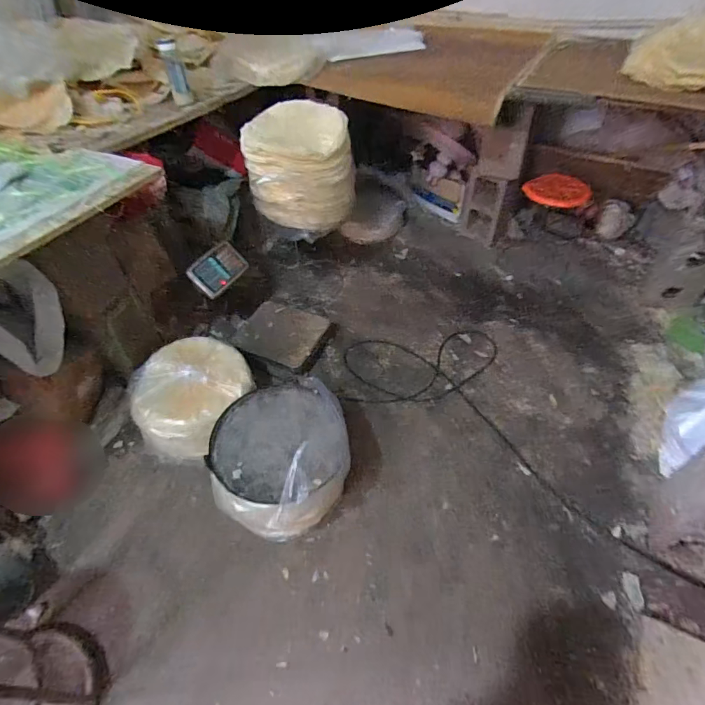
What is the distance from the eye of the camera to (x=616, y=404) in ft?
5.140

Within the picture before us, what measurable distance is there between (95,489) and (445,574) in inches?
44.14

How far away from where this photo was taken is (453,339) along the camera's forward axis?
1813 millimetres

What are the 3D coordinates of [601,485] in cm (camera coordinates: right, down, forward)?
(79.4, 42.3, 135.0)

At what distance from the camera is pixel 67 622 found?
3.734ft

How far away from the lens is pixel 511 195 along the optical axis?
2.042 meters

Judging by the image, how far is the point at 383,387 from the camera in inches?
65.54

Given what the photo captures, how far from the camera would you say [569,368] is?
1.610m

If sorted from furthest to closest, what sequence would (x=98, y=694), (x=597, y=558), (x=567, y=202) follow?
1. (x=567, y=202)
2. (x=597, y=558)
3. (x=98, y=694)

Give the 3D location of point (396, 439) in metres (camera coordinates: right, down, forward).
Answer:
(0.154, 0.309, 1.496)

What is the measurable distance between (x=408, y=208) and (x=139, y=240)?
146.4cm

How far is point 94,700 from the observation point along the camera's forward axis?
1.020 m

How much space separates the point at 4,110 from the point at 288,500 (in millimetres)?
1415

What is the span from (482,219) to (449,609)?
178.2 centimetres

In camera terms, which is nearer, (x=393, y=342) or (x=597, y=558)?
(x=597, y=558)

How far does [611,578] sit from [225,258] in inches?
64.60

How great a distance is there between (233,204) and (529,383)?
4.881ft

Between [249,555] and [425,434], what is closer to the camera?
[249,555]

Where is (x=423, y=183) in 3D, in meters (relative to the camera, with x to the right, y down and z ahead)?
(0.391, -0.931, 2.333)

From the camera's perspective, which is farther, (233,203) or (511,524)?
(233,203)

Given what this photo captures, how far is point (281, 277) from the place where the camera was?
6.557 feet

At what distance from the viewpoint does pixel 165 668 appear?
3.518 feet

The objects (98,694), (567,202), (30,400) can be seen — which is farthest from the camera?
(567,202)
